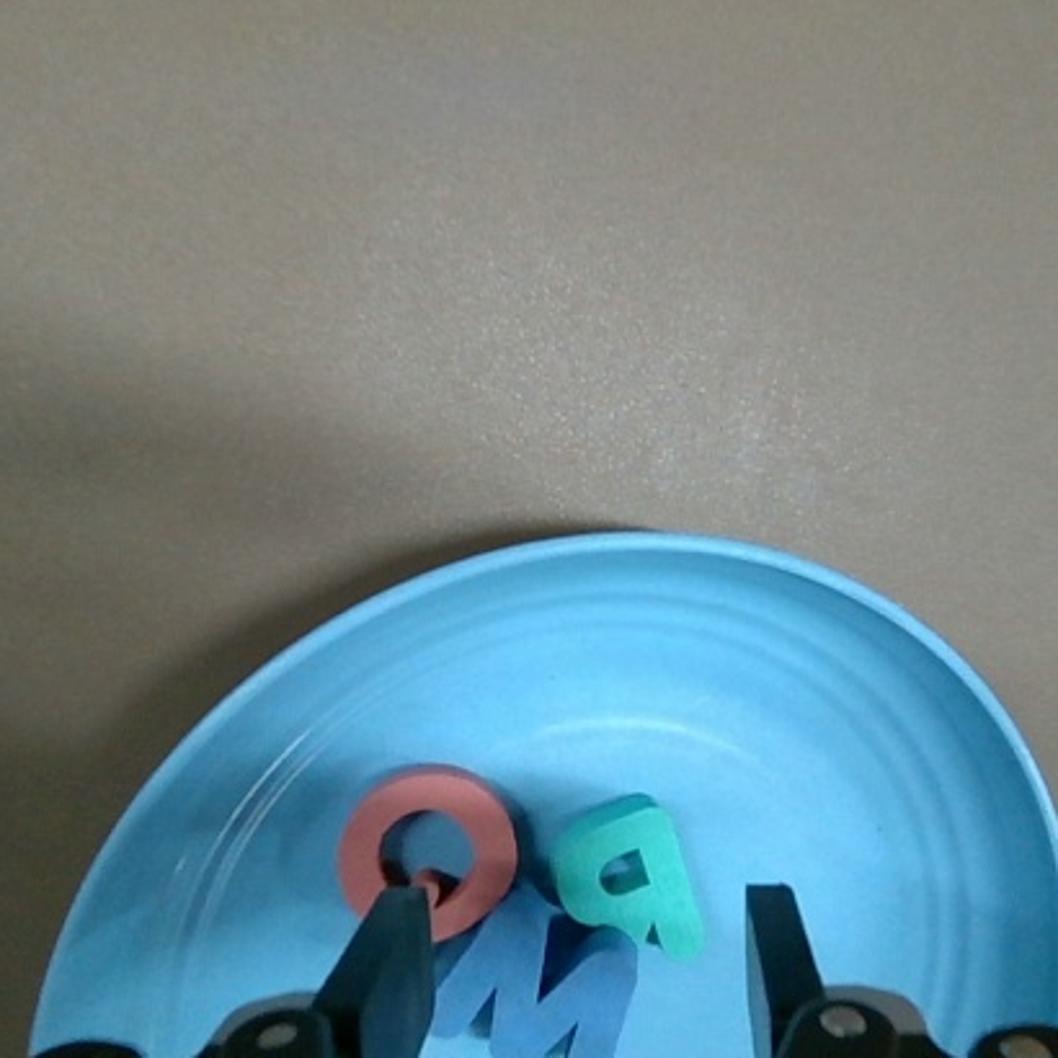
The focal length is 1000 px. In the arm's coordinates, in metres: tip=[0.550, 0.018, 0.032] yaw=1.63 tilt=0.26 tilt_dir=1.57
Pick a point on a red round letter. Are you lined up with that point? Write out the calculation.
Red round letter: at (434, 847)
Going straight down, the gripper lands at: (559, 867)
Error right in the image ≈ -0.023 m
Error up in the image ≈ 0.004 m
Image right, in the arm's axes = (cos(yaw), sin(yaw)) = (cos(1.63), sin(1.63)) = (-0.059, 0.998)
Image up, in the arm's axes = (-sin(yaw), cos(yaw)) = (-0.998, -0.059)
Move = error right · image right + error up · image up = -0.023 · (-0.059, 0.998) + 0.004 · (-0.998, -0.059) = (-0.003, -0.023) m
New position = tip + move = (0.550, 0.018) + (-0.003, -0.023) = (0.547, -0.005) m
Length of the move = √((-0.003)² + (-0.023)²) = 0.023 m
Lined up (within 0.02 m)? 0.023 ≥ 0.02, so no
